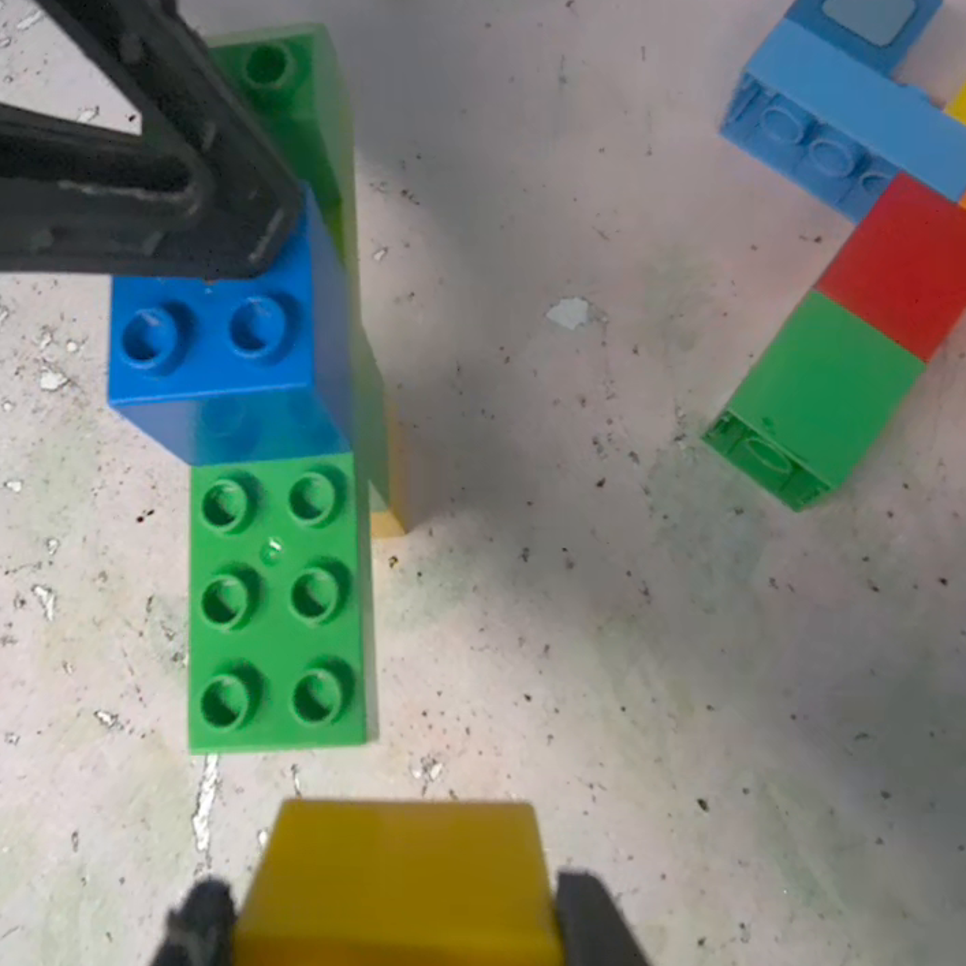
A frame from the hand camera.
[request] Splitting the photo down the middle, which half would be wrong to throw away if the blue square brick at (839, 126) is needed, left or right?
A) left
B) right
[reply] B) right
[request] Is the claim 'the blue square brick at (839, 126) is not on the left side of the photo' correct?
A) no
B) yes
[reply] B) yes
